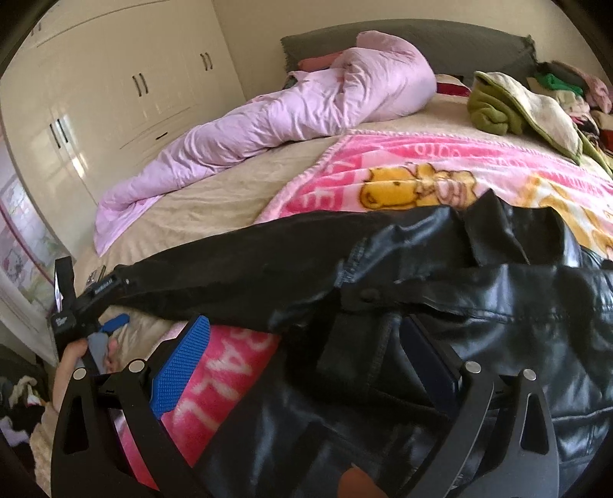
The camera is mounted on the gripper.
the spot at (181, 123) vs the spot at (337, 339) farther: The spot at (181, 123).
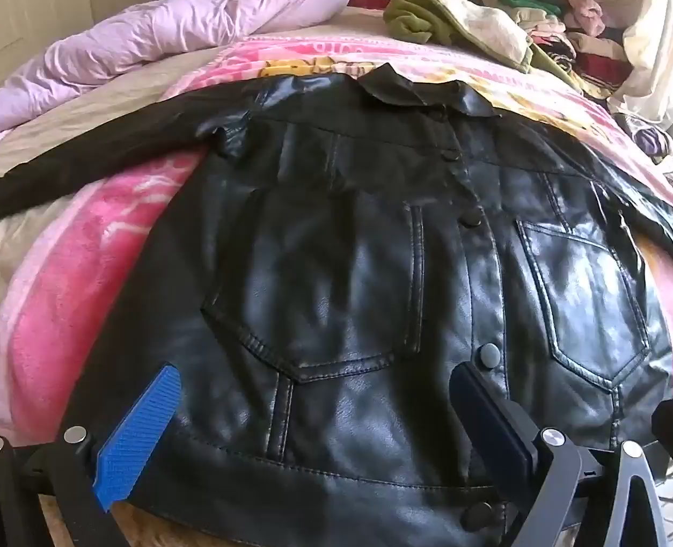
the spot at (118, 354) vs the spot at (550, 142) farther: The spot at (550, 142).
